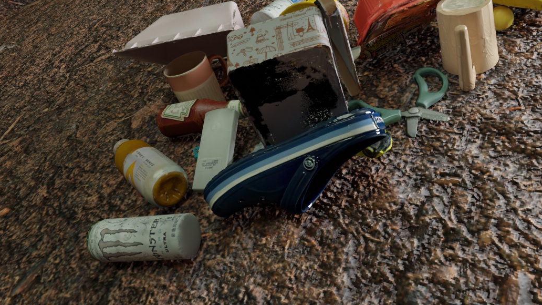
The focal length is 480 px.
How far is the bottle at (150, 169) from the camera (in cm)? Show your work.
Edges: (119, 140), (180, 200)
True span across the line of sight ~ 13.6 cm
Span in the image = sqrt((180 - 119)**2 + (200 - 140)**2) = 86 px
Distance = focal length * true span / span in the image = 480 * 13.6 / 86 = 75.9 cm
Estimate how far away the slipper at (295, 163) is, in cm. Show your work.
Edges: (211, 210), (385, 133)
True span across the line of sight ~ 24.6 cm
Span in the image = sqrt((385 - 211)**2 + (210 - 133)**2) = 190 px
Distance = focal length * true span / span in the image = 480 * 24.6 / 190 = 62.1 cm
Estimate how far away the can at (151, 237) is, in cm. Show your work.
Edges: (86, 240), (201, 236)
True span across the line of sight ~ 15.2 cm
Span in the image = sqrt((201 - 86)**2 + (240 - 236)**2) = 115 px
Distance = focal length * true span / span in the image = 480 * 15.2 / 115 = 63.4 cm
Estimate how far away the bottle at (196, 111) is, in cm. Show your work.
Edges: (157, 124), (242, 107)
True span across the line of sight ~ 14.9 cm
Span in the image = sqrt((242 - 157)**2 + (124 - 107)**2) = 87 px
Distance = focal length * true span / span in the image = 480 * 14.9 / 87 = 82.2 cm
